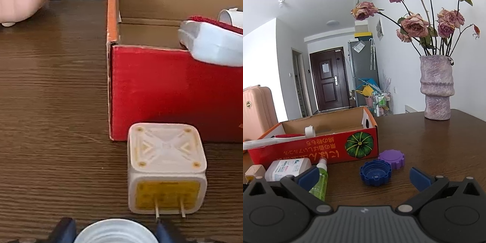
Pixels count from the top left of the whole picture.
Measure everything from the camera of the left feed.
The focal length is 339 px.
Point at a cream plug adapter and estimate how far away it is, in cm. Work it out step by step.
Pixel: (166, 173)
Edges: (127, 169), (206, 169)
Apparent span = 206 - 127 = 79 px
True span ~ 4.0 cm
Depth = focal length * true span / apparent span = 339 * 4.0 / 79 = 17.2 cm
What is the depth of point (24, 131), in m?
0.237
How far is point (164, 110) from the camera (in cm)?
20.9
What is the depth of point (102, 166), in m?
0.212
